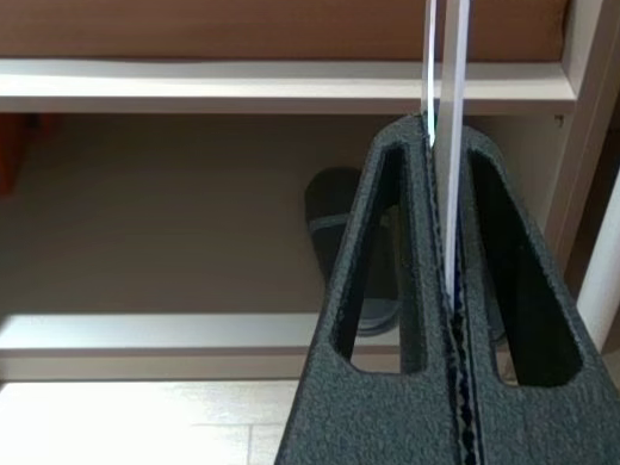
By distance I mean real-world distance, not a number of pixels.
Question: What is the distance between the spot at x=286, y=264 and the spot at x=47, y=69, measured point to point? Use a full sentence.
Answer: The actual distance between the spot at x=286, y=264 and the spot at x=47, y=69 is close to 440 millimetres.

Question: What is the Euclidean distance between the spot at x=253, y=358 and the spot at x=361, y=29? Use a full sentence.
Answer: Taking depth into account, the spot at x=253, y=358 and the spot at x=361, y=29 are 451 millimetres apart.

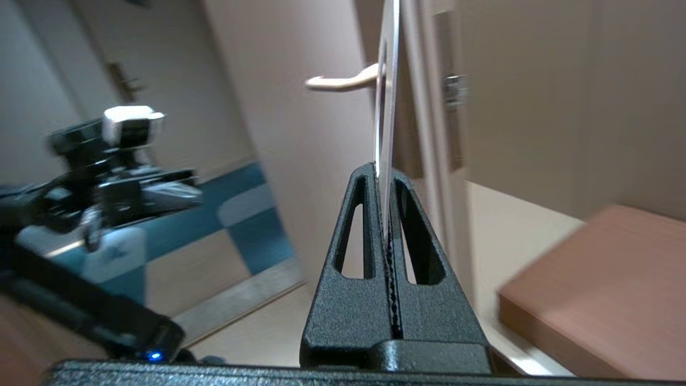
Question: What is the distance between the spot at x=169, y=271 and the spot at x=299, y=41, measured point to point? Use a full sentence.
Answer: The actual distance between the spot at x=169, y=271 and the spot at x=299, y=41 is close to 2013 millimetres.

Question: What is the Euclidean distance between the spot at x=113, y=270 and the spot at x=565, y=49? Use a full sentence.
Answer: Taking depth into account, the spot at x=113, y=270 and the spot at x=565, y=49 are 2837 millimetres apart.

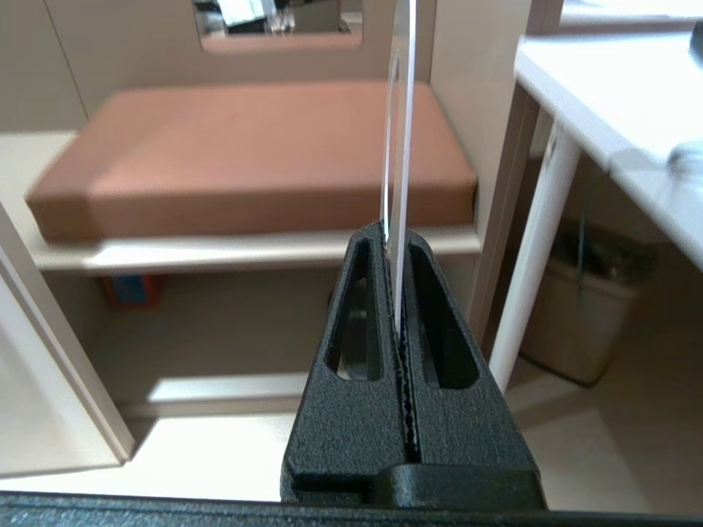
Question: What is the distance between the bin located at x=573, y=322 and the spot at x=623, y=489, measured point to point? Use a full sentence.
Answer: The actual distance between the bin located at x=573, y=322 and the spot at x=623, y=489 is close to 319 millimetres.

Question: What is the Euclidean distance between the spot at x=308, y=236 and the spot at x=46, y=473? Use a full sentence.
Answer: Taking depth into account, the spot at x=308, y=236 and the spot at x=46, y=473 are 703 millimetres apart.

